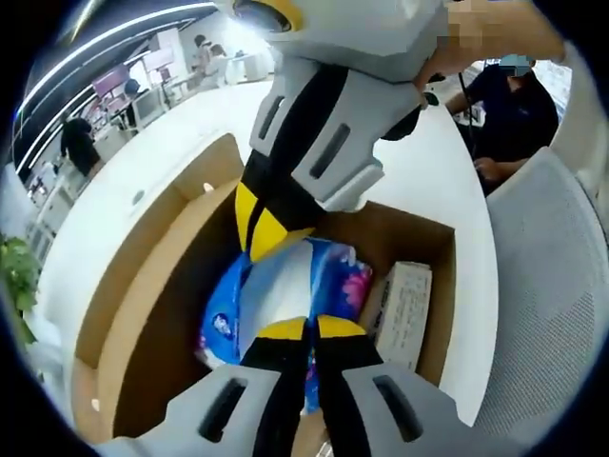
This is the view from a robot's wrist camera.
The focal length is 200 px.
The depth at the spot at (425, 371) is 2.8 inches.
From the lens, the spot at (358, 141) is about 2.8 inches away.
The z-distance from the camera to the spot at (383, 164) is 11.1 inches.
Along the camera's viewing axis, the spot at (232, 179) is 6.3 inches out.
Along the optical axis, the spot at (201, 191) lies beyond the spot at (224, 162) by 1.8 inches.
Judging by eye, the spot at (264, 71) is 138.0 inches from the camera.
The segment joining the spot at (425, 371) and the spot at (358, 141) has a length of 4.6 inches.
